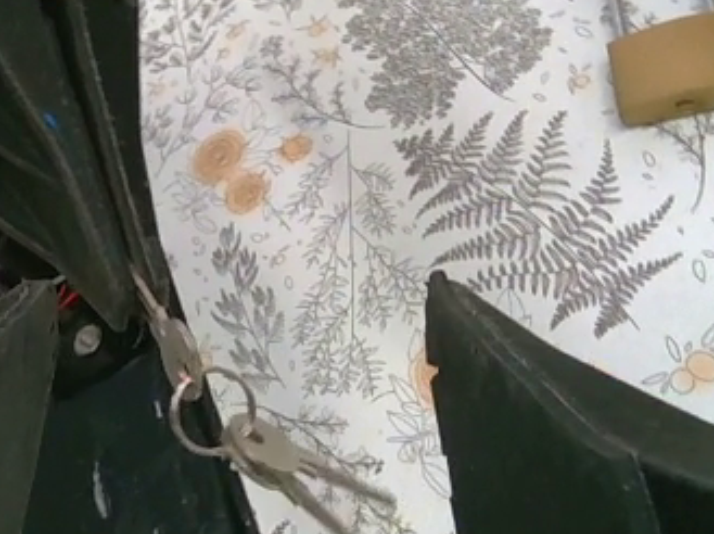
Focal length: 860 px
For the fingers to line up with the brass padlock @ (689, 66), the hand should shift 20 centimeters right.
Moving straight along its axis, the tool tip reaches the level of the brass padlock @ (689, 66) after 20 centimeters.
